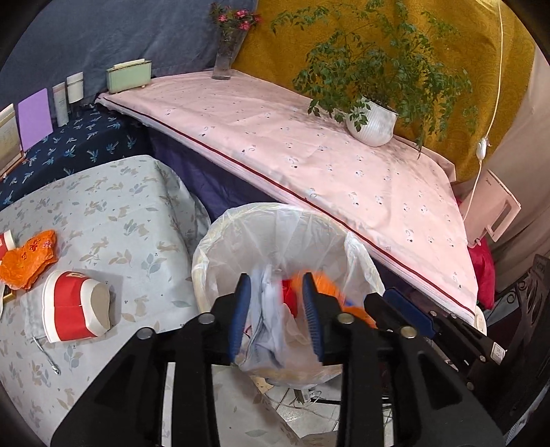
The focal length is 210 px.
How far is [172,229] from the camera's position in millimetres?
271

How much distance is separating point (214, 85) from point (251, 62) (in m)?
0.339

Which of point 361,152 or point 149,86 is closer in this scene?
point 361,152

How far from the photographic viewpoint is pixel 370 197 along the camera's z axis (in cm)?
37.1

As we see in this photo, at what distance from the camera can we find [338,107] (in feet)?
1.722

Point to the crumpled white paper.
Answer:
(266, 309)

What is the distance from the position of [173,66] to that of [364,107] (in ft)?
3.055

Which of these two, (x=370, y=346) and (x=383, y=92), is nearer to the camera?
(x=370, y=346)

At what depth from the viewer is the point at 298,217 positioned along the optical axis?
1.099 feet

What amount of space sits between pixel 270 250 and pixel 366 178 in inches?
10.00

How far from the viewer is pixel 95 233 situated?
21.8 centimetres

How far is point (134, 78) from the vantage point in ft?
1.772

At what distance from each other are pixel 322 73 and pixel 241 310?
2.057 feet

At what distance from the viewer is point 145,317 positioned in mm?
176

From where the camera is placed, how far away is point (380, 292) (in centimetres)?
24.9

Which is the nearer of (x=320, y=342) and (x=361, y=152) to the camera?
(x=320, y=342)

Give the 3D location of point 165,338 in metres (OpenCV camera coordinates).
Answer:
(-0.046, 0.048, 0.070)

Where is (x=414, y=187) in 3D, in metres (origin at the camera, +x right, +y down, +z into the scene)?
(0.373, -0.095, 0.476)
